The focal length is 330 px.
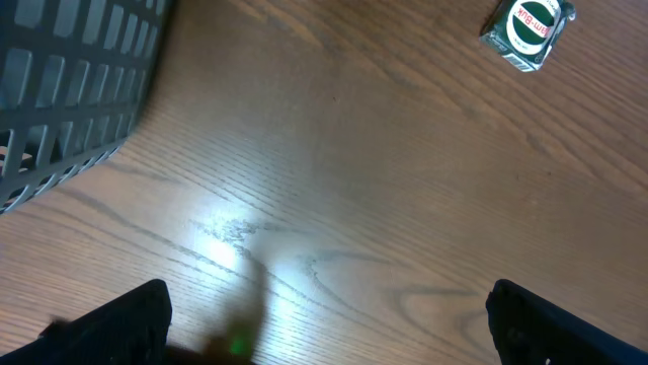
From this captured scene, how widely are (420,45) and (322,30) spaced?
100 millimetres

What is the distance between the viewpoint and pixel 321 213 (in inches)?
14.29

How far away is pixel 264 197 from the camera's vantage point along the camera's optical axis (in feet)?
1.162

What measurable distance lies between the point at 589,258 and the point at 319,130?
1.203 feet

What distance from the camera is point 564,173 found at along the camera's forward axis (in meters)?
0.372

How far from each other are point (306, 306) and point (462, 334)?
0.661 feet

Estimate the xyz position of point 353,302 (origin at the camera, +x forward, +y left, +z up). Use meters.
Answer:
(0.391, -0.032, -0.142)

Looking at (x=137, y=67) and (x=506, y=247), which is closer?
(x=137, y=67)

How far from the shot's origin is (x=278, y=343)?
39.6cm

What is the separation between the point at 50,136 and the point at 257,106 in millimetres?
184

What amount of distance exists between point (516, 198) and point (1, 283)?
1.901 feet

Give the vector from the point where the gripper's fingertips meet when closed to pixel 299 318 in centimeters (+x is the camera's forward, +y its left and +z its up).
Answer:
(29.5, 3.2, -12.7)

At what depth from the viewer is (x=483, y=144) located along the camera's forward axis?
35.8 cm

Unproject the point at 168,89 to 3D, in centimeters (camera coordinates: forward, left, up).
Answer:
(32.3, 15.6, 9.2)

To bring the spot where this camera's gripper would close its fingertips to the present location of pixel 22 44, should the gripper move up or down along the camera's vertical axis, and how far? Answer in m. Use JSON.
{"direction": "up", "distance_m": 0.091}

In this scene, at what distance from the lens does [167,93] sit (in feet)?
1.062

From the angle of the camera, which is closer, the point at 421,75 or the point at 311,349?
the point at 421,75

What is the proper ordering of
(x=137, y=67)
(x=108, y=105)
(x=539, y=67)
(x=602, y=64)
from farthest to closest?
(x=602, y=64)
(x=539, y=67)
(x=137, y=67)
(x=108, y=105)

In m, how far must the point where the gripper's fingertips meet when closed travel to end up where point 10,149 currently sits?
0.160

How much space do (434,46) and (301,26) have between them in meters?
0.135

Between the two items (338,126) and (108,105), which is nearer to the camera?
(108,105)

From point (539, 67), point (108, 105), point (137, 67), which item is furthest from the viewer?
point (539, 67)

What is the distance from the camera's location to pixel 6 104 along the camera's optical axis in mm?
137

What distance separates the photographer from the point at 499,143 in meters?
0.359

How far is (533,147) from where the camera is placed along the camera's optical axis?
0.363 m

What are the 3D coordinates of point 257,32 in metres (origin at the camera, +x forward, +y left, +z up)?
(0.317, 0.067, 0.145)

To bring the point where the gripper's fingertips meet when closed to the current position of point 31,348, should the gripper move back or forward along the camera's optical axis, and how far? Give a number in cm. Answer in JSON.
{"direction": "back", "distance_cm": 3.4}
